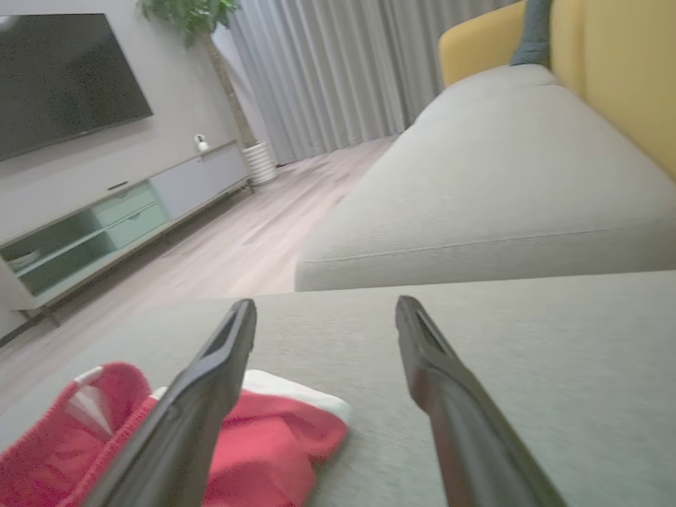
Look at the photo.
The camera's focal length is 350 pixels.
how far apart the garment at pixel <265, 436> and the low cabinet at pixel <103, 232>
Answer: 2309 millimeters
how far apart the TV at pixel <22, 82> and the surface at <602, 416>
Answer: 2868 millimeters
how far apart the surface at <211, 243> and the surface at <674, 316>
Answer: 2203 millimeters
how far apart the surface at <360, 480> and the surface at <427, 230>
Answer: 389 millimeters
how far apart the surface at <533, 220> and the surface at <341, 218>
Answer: 310 millimeters
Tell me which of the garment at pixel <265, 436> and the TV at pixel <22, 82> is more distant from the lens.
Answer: the TV
